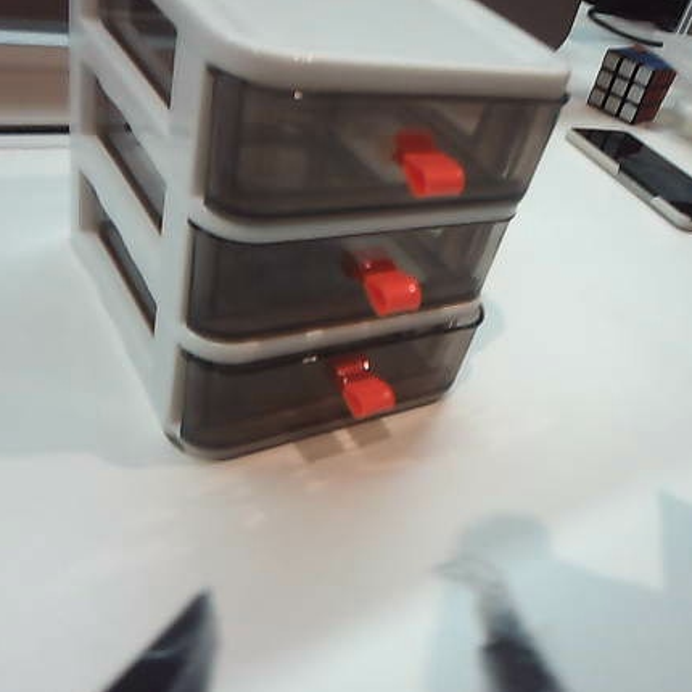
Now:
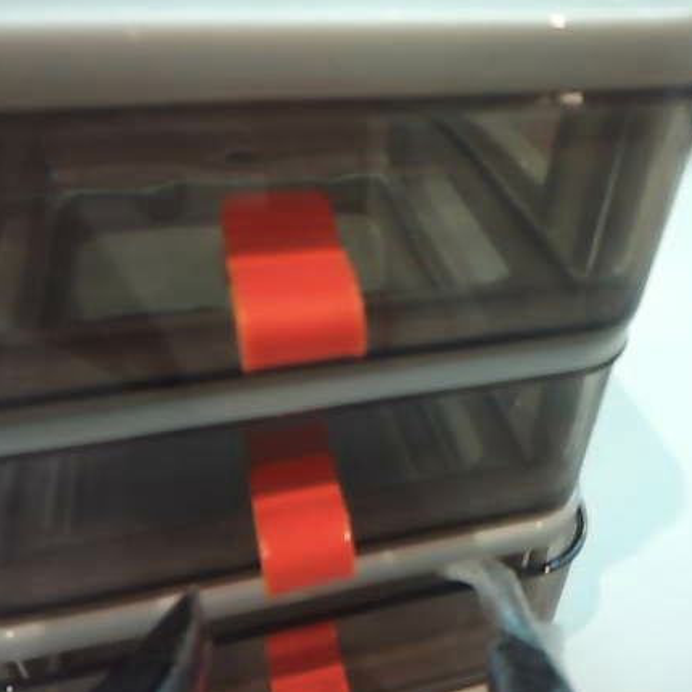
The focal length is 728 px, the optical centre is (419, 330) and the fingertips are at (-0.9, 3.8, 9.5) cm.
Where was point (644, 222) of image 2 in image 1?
[527, 156]
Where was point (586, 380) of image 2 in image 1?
[494, 228]
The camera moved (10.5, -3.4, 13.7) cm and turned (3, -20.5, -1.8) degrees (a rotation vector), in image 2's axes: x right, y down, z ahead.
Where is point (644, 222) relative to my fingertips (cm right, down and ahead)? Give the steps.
Match in image 1: (527, 156)
Lens distortion: small
Without the rotation = (527, 156) rotated by (-3, 20.5, 1.8) degrees = (824, 185)
Parallax in x = 824 - 644 = 180 px
Pixels from centre = 824 - 419 = 405 px
Depth = (focal length * move right - pixels from centre * move ahead) / parallax = (728 * 10.5 - 405 * 13.7) / 180 = (7644 - 5548.5) / 180 = 2095.5 / 180 = 11.6 cm
Right of the camera = (x - centre x) * depth / focal length = (644 - 419) * 11.6 / 728 = 3.6 cm
Down from the camera = (y - centre y) * depth / focal length = (222 - 330) * 11.6 / 728 = -1.7 cm
From the fingertips = (right, down, depth) - fingertips = (3.6, -1.7, 11.6) - (-0.9, 3.8, 9.5) = (4.5, -5.5, 2.1) cm
Is that point where the fingertips would close? no
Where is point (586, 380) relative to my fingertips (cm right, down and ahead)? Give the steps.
Match in image 1: (494, 228)
Lens distortion: small
Without the rotation = (494, 228) rotated by (-3, 20.5, 1.8) degrees = (782, 265)
Parallax in x = 782 - 586 = 196 px
Pixels from centre = 782 - 419 = 363 px
Depth = (focal length * move right - pixels from centre * move ahead) / parallax = (728 * 10.5 - 363 * 13.7) / 196 = (7644 - 4973.1) / 196 = 2670.9 / 196 = 13.6 cm
Right of the camera = (x - centre x) * depth / focal length = (586 - 419) * 13.6 / 728 = 3.1 cm
Down from the camera = (y - centre y) * depth / focal length = (380 - 330) * 13.6 / 728 = 0.9 cm
From the fingertips = (right, down, depth) - fingertips = (3.1, 0.9, 13.6) - (-0.9, 3.8, 9.5) = (4.0, -2.9, 4.1) cm
Is that point where the fingertips would close? no
